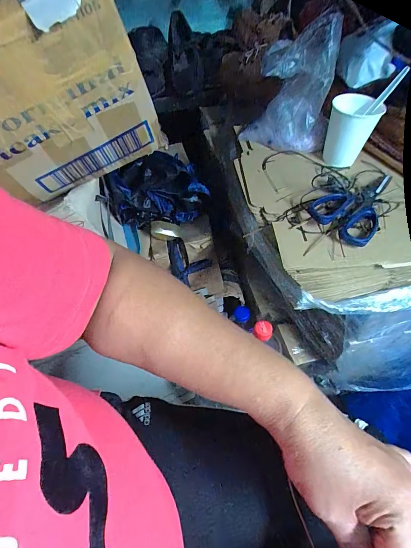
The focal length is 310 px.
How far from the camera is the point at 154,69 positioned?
685 mm

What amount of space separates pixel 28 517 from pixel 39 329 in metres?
0.11

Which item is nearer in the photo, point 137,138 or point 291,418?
point 291,418

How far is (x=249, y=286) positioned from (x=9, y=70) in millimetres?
510

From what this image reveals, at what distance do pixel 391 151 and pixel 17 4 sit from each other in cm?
51.0

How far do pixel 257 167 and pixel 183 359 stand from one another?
0.36m

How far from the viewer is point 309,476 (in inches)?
7.95

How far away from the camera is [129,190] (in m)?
0.50

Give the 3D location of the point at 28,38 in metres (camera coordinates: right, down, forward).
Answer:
(-0.155, -0.206, 0.275)

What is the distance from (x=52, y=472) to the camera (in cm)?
13.5

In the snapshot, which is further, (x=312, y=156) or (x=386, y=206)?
(x=312, y=156)

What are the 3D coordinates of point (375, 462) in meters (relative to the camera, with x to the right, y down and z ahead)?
(0.107, 0.118, 0.197)

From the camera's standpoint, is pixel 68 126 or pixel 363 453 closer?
pixel 363 453

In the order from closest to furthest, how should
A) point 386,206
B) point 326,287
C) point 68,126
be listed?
point 68,126
point 326,287
point 386,206

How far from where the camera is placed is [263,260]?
43.5 cm

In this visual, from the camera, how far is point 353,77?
1.682 feet

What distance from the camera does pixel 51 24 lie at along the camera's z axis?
26.5 cm

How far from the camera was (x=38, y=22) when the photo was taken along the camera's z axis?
0.26m

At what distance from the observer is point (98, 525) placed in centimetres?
14.8

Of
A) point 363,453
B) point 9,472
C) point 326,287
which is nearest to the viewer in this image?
point 9,472

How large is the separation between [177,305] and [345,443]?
0.15 m

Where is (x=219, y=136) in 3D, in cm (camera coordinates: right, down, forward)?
(2.9, -27.6, 63.2)

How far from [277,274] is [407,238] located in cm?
17.3
